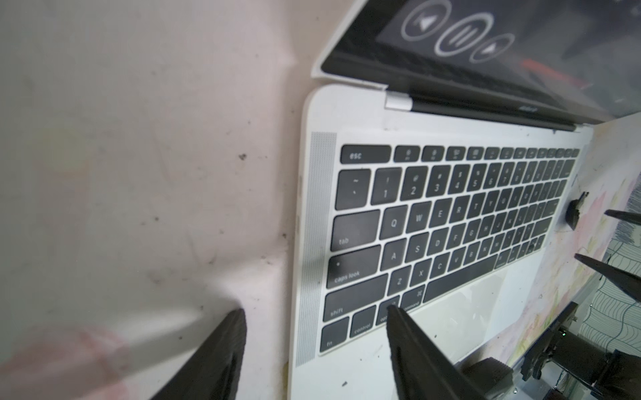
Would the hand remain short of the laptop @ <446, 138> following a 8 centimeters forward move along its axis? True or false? false
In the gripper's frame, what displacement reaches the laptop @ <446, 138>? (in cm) right 6.2 centimeters / up 6.2 centimeters / forward 4.6 centimeters
